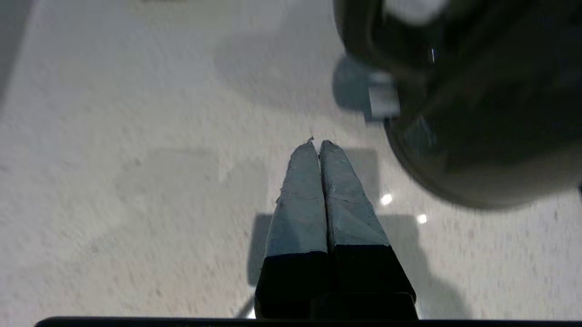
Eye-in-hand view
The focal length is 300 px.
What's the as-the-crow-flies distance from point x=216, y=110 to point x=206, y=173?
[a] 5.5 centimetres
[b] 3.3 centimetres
a

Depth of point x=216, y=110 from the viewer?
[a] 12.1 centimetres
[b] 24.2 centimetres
b

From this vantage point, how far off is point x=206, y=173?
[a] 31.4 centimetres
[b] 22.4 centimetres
b

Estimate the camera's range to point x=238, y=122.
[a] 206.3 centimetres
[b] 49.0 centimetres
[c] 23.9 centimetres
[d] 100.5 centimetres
c

